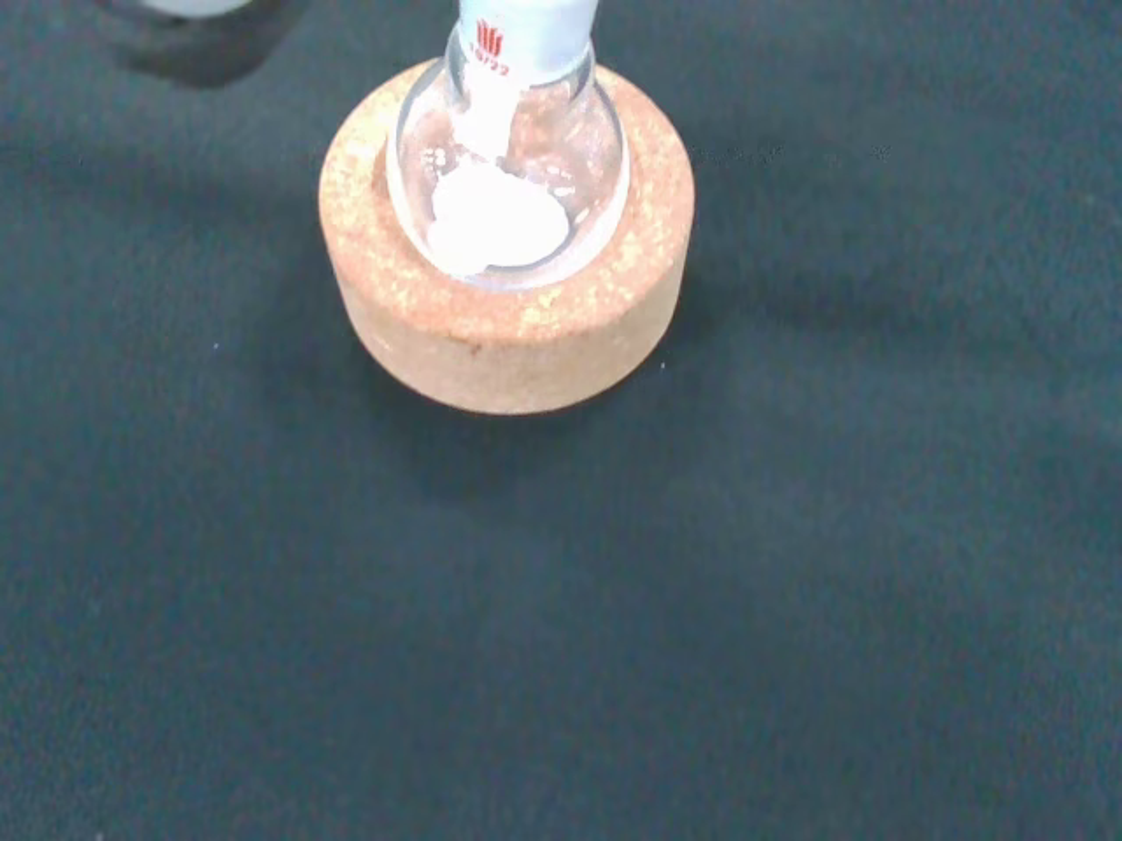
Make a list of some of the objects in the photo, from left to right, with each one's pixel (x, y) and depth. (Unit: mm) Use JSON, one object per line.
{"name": "round cork ring", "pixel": [461, 346], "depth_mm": 210}
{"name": "clear glass flask", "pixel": [507, 162], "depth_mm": 206}

